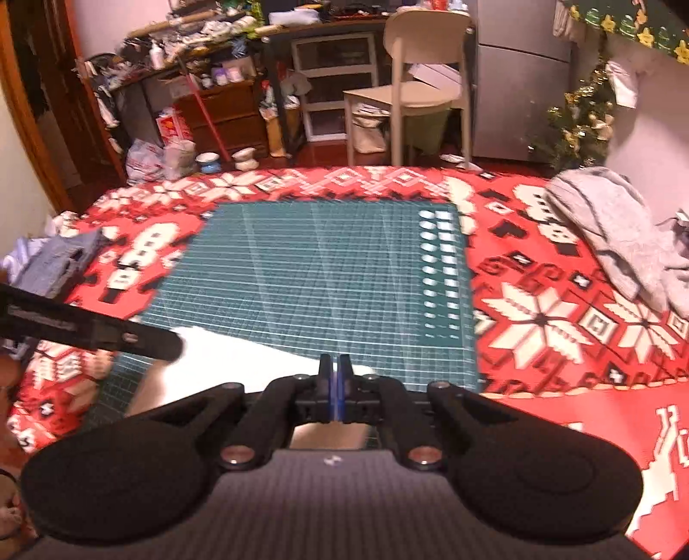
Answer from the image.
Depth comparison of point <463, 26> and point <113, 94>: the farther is point <113, 94>.
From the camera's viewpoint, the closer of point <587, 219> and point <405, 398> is point <405, 398>.
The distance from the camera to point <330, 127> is seventy-one inches.
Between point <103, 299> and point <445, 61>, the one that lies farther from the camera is point <445, 61>.
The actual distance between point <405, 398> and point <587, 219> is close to thirteen inches.
